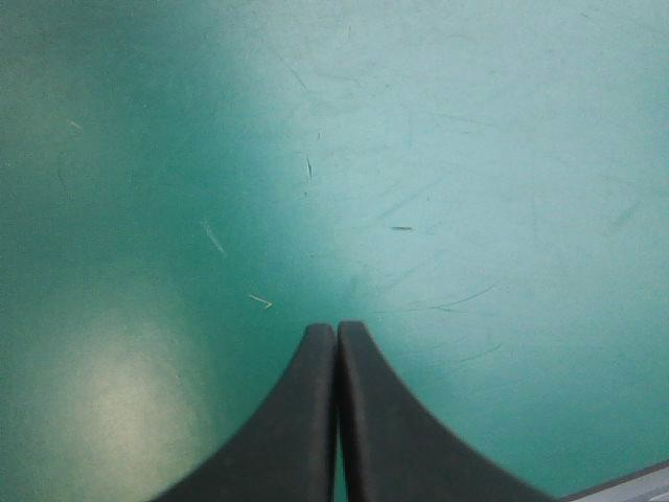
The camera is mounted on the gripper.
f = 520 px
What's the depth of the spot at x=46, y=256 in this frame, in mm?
~228mm
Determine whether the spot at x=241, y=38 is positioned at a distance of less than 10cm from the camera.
no
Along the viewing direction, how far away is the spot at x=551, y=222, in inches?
~9.0in
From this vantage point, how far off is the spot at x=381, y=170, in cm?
~23.3cm
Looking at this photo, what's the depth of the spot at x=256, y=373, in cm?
~22.2cm
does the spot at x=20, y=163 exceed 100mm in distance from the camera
yes
